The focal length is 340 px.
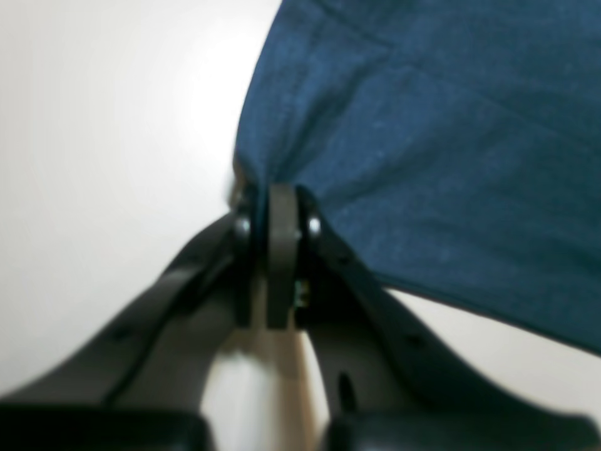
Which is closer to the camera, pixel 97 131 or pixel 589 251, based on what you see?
pixel 97 131

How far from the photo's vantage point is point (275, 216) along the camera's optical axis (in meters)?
0.101

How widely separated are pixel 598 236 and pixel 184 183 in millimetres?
185

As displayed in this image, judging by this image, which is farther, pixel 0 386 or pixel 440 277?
pixel 440 277

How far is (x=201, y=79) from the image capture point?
0.438ft

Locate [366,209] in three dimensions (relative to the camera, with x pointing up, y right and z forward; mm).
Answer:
(6, 26, 143)

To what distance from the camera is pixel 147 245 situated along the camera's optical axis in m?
0.117

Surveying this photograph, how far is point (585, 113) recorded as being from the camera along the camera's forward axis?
18.0cm

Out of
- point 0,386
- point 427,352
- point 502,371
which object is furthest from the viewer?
point 502,371

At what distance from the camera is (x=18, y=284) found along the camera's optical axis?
0.346ft

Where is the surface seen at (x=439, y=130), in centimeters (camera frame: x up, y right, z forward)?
(4.1, 6.0, 15.5)

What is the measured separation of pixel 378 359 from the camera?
0.066 metres

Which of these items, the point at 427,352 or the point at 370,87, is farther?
the point at 370,87

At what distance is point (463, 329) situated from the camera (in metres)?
0.149

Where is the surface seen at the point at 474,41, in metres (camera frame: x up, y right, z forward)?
(0.088, 0.082, 0.171)

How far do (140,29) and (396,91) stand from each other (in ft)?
0.363

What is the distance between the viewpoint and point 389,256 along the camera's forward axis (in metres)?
0.141

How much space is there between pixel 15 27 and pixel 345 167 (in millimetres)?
141

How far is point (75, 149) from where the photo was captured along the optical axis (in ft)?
0.385

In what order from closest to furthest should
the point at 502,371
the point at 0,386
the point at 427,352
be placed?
the point at 427,352 → the point at 0,386 → the point at 502,371

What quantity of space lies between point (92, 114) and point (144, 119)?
0.063 ft

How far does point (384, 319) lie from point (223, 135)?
9.6cm

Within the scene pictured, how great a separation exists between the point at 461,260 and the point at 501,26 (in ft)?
0.387
